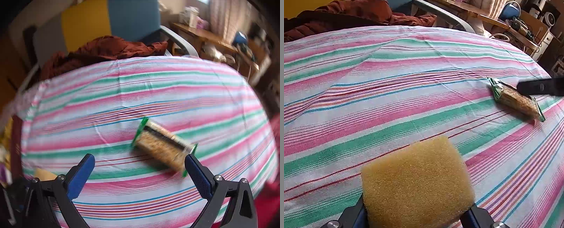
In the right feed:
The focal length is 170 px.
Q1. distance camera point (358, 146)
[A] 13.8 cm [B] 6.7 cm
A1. A

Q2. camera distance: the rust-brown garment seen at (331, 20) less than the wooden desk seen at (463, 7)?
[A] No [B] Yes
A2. B

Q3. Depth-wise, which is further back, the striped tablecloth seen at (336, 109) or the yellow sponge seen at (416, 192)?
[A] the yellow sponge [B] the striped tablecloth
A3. B

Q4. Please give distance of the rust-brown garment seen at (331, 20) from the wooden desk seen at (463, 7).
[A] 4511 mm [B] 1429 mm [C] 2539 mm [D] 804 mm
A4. D

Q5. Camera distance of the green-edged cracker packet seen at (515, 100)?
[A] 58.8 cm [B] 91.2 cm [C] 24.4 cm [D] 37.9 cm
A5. C

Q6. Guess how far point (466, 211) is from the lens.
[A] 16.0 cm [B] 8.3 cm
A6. B

